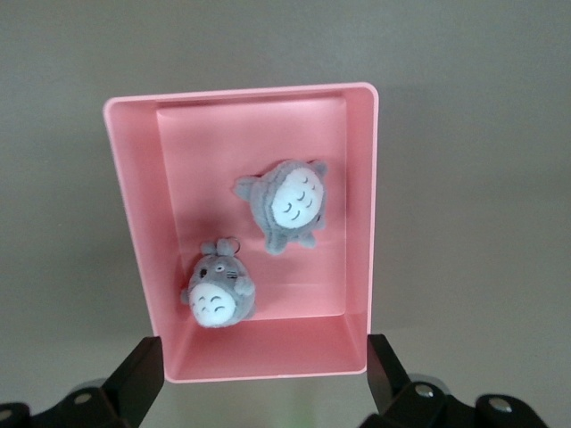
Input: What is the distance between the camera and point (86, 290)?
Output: Depth: 47.5 centimeters.
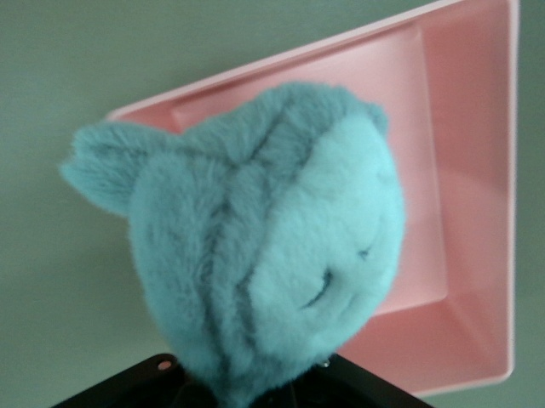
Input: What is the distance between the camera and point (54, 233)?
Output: Depth: 34.7 centimeters.
